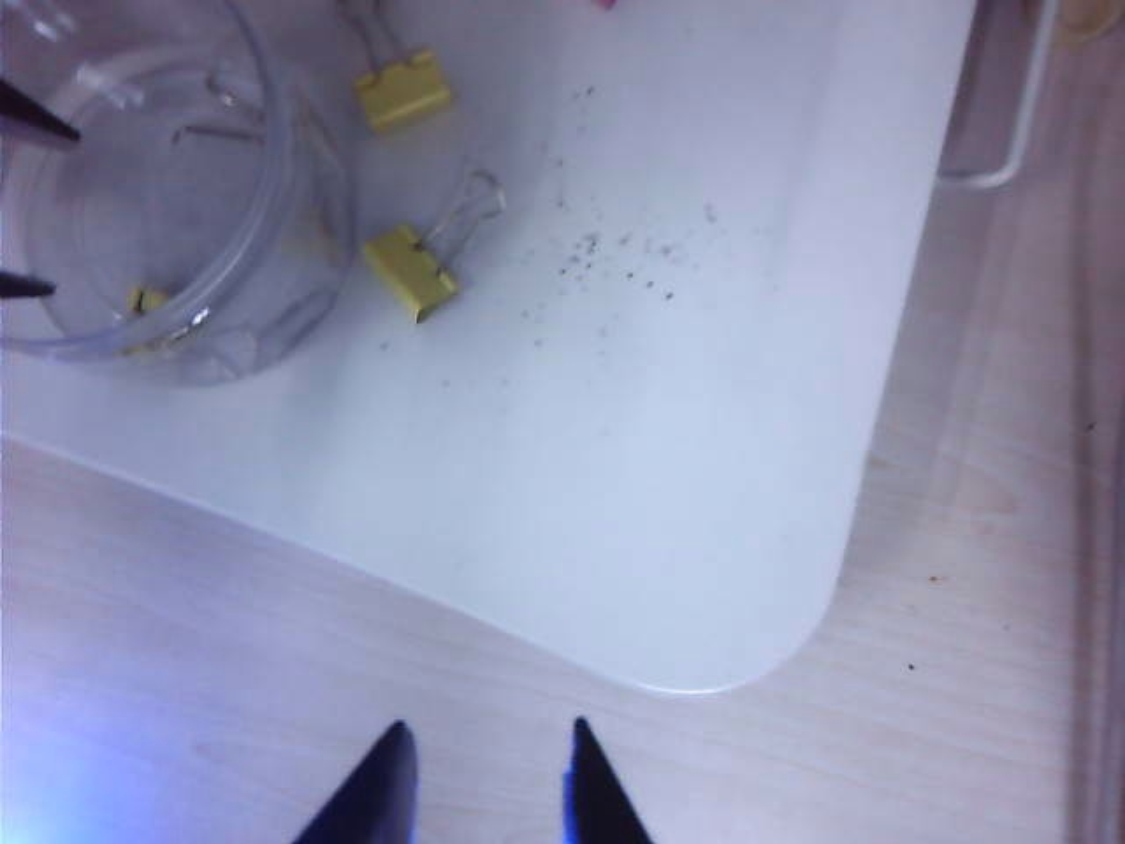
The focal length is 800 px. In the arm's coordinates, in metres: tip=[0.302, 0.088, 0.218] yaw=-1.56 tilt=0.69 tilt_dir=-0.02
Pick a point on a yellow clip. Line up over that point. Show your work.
Yellow clip: pixel (396, 254)
Spot straight below the gripper: (534, 609)
Gap right in the image ≈ -0.043 m
Gap up in the image ≈ 0.102 m
Image right, in the arm's axes = (cos(yaw), sin(yaw)) = (cos(-1.56), sin(-1.56)) = (0.011, -1.000)
Image up, in the arm's axes = (-sin(yaw), cos(yaw)) = (1.000, 0.011)
Move = gap right × image right + gap up × image up = -0.043 × (0.011, -1.000) + 0.102 × (1.000, 0.011) = (0.102, 0.044) m
New position = tip + move = (0.302, 0.088) + (0.102, 0.044) = (0.404, 0.132) m
Distance to move = √(0.102² + 0.044²) = 0.111 m
Already lined up (within 0.02 m)? 0.111 ≥ 0.02, so no
